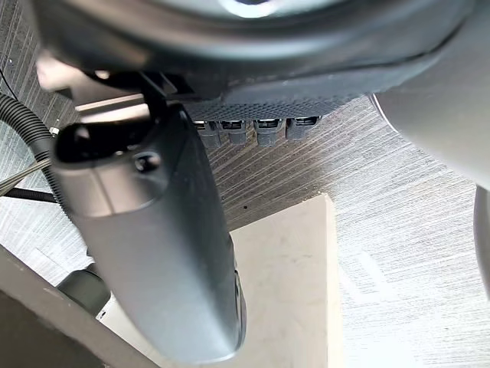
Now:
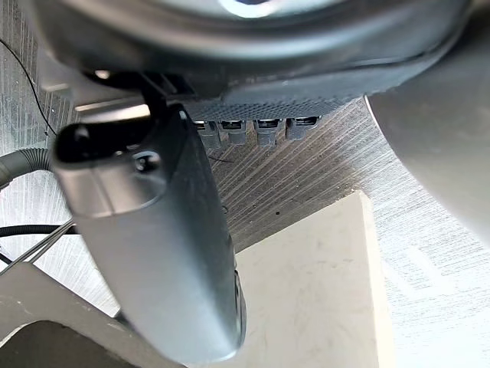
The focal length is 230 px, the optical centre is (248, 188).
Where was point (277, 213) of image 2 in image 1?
[245, 207]
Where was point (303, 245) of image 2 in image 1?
[267, 240]
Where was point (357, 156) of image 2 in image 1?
[327, 160]
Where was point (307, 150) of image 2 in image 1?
[282, 147]
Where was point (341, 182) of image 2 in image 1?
[310, 183]
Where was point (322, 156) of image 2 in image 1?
[296, 155]
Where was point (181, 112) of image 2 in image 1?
on the gripper
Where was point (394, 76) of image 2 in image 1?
on the gripper
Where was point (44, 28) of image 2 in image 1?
on the gripper
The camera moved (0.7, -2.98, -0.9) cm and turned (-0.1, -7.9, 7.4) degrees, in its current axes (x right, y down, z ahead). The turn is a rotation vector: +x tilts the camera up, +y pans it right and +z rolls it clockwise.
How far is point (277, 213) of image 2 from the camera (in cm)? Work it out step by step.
In image 1: (245, 207)
Lens distortion: small
With the camera's turn undone = (245, 207) rotated by (0.1, 7.9, -7.4) degrees = (279, 205)
Parallax in y = 205 - 213 = -8 px, too small to triangulate
Estimated depth ≈ 85.1 cm
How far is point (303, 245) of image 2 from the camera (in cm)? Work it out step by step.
In image 1: (267, 240)
Lens distortion: small
With the camera's turn undone = (267, 240) rotated by (0.1, 7.9, -7.4) degrees = (306, 236)
Parallax in y = 236 - 245 = -9 px, too small to triangulate
Estimated depth ≈ 68.0 cm
